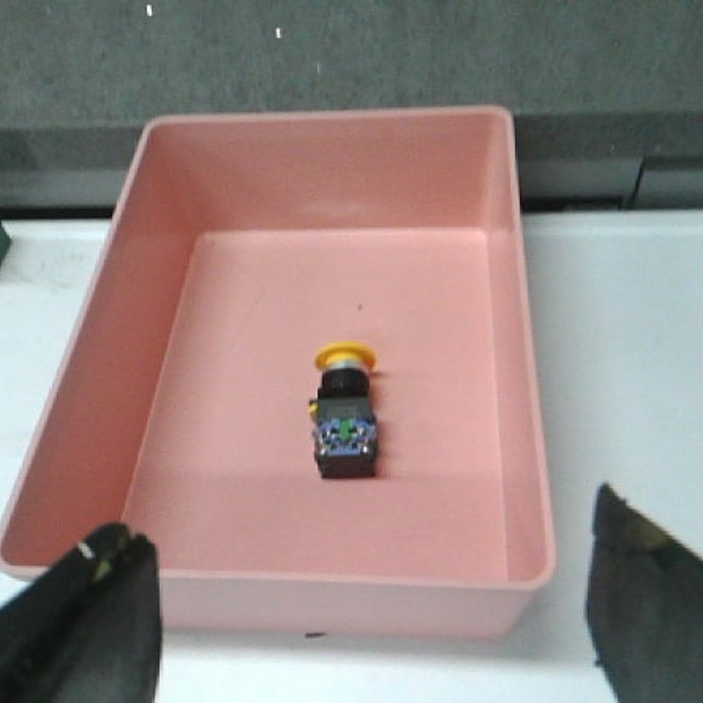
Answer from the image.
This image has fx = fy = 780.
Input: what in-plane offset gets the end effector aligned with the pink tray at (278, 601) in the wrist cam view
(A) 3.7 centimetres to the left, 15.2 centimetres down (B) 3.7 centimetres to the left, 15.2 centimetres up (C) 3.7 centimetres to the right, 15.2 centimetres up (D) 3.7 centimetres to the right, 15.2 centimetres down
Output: A
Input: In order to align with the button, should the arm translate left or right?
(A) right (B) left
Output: B
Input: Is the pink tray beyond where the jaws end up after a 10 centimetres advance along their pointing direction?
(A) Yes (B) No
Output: A
